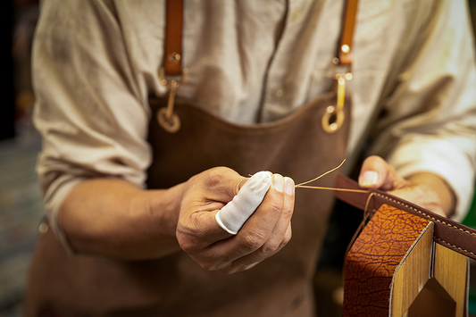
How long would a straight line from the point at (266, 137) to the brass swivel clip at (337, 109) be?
0.079m
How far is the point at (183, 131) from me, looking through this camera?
0.517m
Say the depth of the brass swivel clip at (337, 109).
0.547m
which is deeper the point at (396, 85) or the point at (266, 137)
the point at (396, 85)
